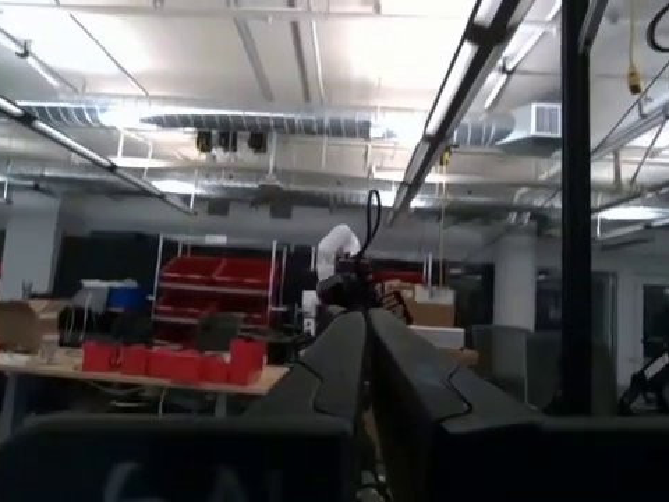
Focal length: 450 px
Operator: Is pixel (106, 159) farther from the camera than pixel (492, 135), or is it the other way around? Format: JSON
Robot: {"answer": "pixel (106, 159)"}
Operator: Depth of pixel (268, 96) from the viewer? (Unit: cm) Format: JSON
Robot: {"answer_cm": 385}
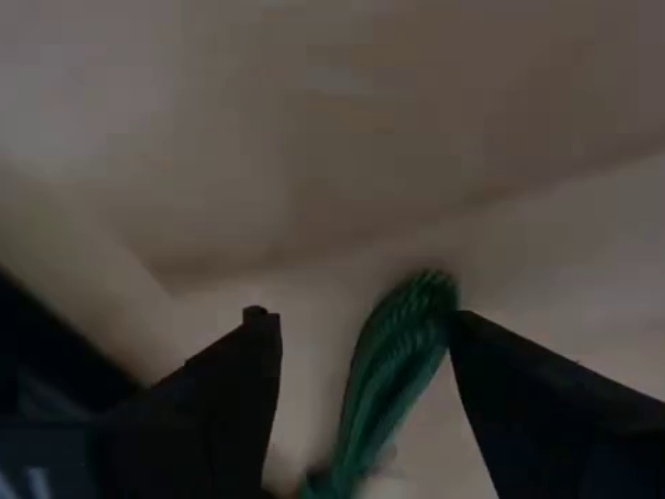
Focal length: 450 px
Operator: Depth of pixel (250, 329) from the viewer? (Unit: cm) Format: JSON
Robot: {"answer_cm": 9}
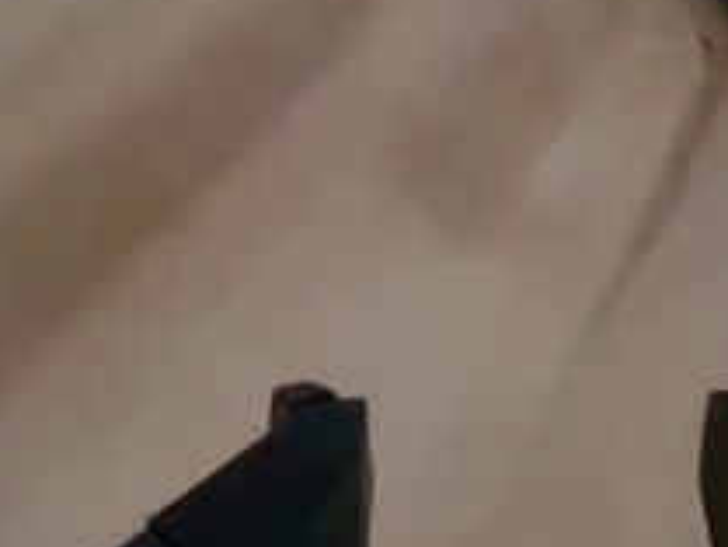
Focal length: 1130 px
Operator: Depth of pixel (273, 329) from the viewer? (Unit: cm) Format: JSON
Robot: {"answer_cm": 29}
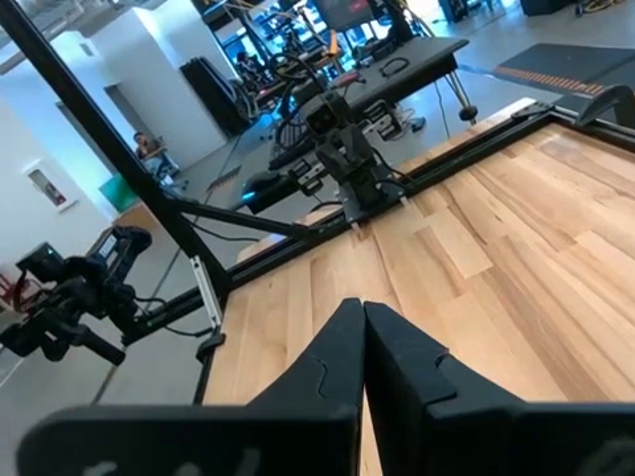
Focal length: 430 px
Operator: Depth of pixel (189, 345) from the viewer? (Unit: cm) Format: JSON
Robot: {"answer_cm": 84}
